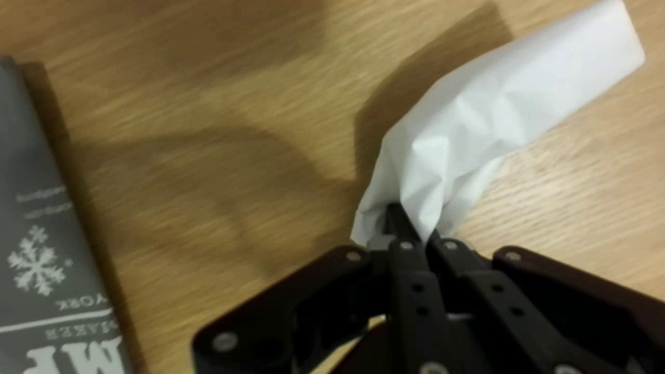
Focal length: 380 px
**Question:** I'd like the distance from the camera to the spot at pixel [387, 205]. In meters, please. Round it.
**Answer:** approx. 0.16 meters

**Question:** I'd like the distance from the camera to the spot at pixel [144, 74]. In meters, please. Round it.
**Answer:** approx. 0.16 meters

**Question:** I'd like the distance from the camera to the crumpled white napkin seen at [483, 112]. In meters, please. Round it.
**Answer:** approx. 0.13 meters

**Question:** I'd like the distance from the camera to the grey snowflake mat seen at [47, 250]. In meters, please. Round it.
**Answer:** approx. 0.15 meters

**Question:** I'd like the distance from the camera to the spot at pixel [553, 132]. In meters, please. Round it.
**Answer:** approx. 0.17 meters

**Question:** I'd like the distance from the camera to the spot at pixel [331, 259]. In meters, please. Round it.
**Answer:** approx. 0.12 meters

